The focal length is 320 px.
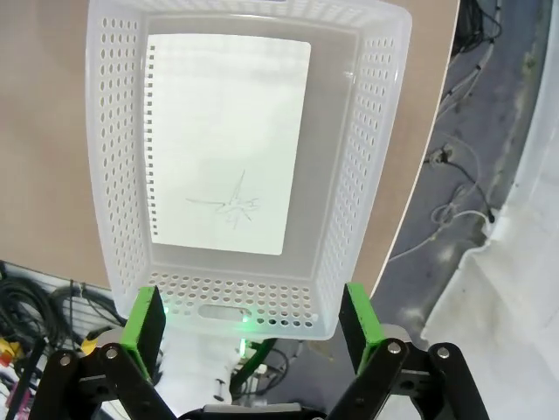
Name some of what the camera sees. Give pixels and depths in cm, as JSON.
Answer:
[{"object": "white perforated basket", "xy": [377, 149], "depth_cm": 20.6}]

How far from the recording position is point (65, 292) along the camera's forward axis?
1.800ft

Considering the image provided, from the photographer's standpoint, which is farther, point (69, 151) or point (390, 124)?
point (69, 151)

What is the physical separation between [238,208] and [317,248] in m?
0.09

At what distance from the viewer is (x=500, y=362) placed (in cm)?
95.4

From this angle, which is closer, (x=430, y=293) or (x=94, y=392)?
(x=94, y=392)

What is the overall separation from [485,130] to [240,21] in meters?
1.31

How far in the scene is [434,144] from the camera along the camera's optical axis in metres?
1.19

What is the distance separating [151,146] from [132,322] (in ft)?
0.69

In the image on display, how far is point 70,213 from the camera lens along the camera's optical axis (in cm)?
31.0

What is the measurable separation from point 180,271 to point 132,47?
0.23m

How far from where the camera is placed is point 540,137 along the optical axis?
1022 millimetres

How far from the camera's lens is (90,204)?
30.5 centimetres

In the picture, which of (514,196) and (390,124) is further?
(514,196)

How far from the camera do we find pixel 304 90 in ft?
0.83

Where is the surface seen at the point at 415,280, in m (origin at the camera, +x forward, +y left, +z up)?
(1.508, -0.691, -0.323)

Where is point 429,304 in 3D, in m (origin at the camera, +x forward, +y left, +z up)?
(1.578, -0.820, -0.478)

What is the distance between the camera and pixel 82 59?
23.2cm
